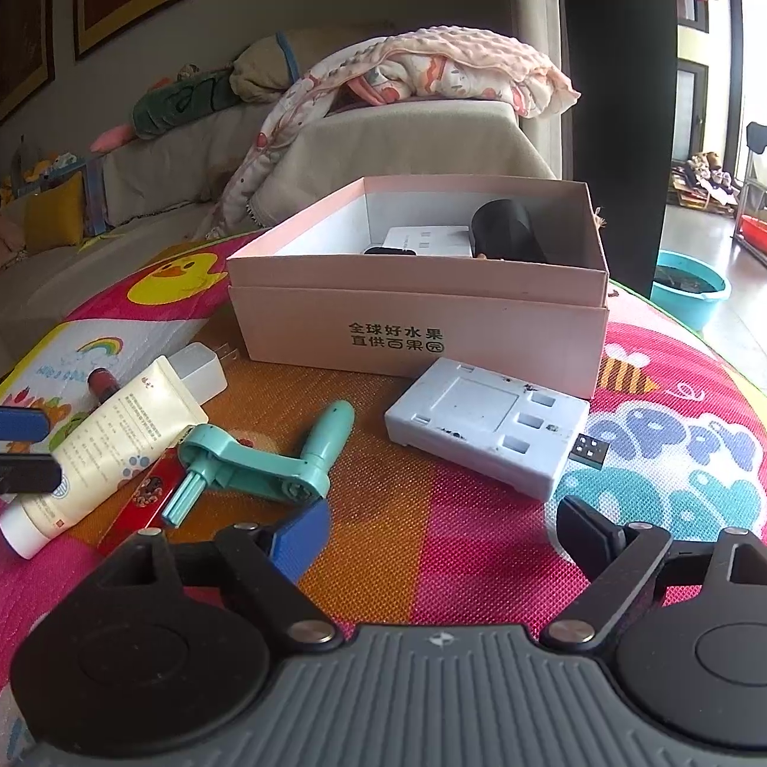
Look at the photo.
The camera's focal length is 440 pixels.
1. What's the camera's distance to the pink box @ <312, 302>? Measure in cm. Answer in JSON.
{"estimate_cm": 21.4}
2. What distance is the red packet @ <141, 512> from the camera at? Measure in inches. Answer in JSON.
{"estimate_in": 6.0}
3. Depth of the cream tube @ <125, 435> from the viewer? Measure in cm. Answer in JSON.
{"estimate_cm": 16.5}
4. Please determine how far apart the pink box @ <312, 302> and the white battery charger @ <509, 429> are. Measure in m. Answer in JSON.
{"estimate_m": 0.118}
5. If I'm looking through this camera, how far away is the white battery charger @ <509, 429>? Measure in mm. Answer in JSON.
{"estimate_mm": 176}
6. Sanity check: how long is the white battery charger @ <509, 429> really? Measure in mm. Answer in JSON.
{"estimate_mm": 91}
